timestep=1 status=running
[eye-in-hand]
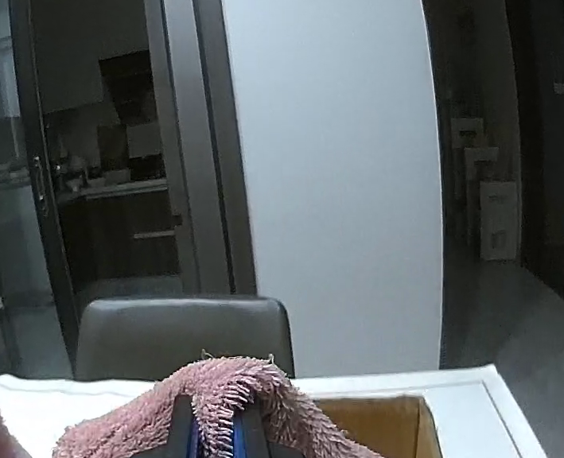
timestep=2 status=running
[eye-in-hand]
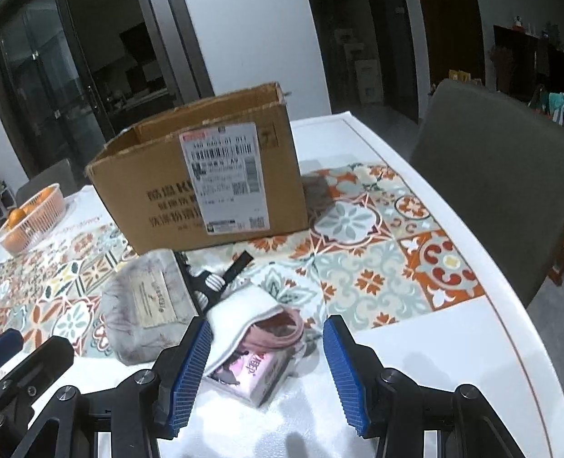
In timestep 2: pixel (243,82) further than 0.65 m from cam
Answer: Yes
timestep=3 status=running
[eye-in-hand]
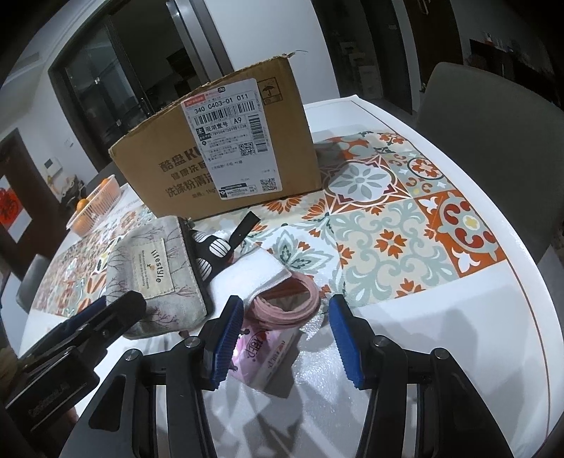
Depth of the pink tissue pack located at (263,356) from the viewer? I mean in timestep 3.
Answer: Approx. 0.11 m
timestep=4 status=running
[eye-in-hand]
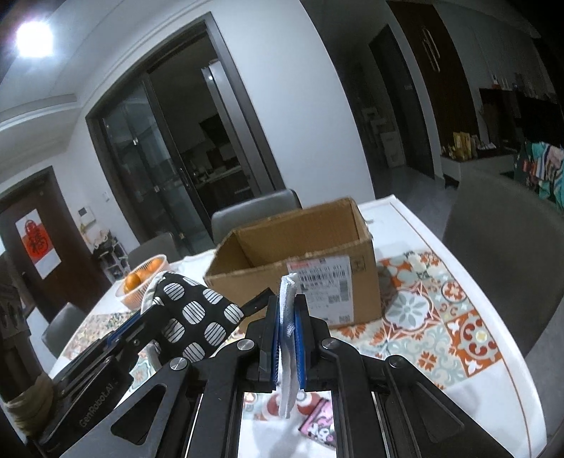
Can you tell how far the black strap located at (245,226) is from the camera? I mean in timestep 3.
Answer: Approx. 0.17 m
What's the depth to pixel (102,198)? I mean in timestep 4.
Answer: Approx. 1.71 m
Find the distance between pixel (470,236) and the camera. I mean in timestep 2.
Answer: Approx. 0.26 m
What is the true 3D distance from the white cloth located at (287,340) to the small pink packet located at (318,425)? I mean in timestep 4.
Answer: Approx. 0.17 m
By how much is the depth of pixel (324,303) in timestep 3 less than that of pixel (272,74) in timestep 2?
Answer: 1.16 m
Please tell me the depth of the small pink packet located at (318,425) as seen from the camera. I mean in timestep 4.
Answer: Approx. 0.16 m
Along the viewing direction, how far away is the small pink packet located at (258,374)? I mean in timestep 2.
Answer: Approx. 0.17 m
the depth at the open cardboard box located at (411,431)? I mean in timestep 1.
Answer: Approx. 0.36 m
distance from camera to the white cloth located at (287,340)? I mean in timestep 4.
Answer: Approx. 0.10 m
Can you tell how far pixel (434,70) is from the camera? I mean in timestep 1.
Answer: Approx. 1.38 m
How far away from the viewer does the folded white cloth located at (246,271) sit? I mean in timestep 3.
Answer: Approx. 0.14 m
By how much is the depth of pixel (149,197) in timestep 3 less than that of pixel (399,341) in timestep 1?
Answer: 1.31 m
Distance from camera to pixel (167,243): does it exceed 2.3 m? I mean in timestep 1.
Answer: Yes
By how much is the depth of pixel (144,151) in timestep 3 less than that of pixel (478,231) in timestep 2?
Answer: 0.12 m
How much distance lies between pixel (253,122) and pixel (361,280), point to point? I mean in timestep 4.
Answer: Approx. 1.38 m
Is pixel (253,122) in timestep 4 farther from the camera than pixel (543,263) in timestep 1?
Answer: No
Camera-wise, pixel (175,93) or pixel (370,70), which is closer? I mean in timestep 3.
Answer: Pixel (370,70)
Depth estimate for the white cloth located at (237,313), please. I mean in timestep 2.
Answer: Approx. 0.20 m
